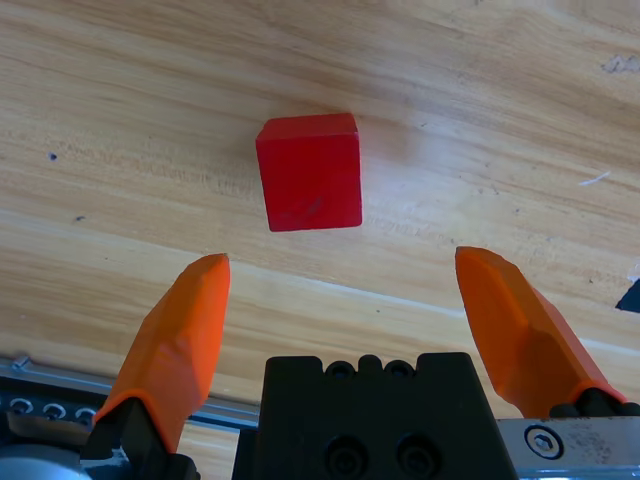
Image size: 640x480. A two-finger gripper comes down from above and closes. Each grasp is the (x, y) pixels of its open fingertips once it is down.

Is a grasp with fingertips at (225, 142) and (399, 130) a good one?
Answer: Yes

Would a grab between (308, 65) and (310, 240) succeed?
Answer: Yes

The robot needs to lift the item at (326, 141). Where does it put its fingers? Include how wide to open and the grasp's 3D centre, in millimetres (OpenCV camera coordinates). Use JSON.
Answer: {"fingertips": [[247, 167], [379, 158]], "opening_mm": 62, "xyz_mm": [-3, -37, 183]}

